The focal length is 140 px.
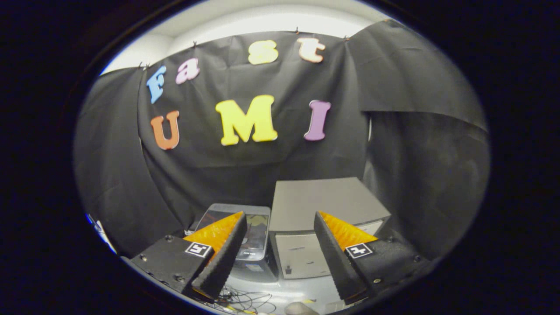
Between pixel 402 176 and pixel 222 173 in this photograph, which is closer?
pixel 402 176

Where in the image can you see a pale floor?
[297,284]

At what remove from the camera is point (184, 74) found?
0.590m

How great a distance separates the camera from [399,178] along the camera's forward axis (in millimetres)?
552

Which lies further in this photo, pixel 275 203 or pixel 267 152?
pixel 267 152

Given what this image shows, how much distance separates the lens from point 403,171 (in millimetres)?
524

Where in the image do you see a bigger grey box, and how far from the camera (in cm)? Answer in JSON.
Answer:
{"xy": [323, 205], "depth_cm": 47.7}

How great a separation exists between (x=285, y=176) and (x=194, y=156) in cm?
63.4

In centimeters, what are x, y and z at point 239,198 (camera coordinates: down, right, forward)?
(32.3, -31.8, 92.7)

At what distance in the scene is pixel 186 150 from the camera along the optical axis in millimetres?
788

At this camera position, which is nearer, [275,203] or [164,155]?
[275,203]

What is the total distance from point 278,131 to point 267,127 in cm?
7.3

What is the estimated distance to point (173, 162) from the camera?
79.8 centimetres

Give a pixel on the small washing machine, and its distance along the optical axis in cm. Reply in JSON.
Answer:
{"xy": [251, 238], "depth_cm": 56.5}

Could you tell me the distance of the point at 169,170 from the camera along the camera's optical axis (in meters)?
0.792

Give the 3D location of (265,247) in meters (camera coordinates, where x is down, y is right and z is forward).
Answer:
(0.459, -0.083, 0.513)

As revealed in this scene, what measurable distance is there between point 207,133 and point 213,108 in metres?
0.182

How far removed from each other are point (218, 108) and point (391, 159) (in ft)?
3.399

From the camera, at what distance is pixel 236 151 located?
2.699 feet

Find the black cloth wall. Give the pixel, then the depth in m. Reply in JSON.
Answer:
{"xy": [245, 166], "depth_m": 0.860}

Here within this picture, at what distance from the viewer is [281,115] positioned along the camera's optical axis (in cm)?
77.9
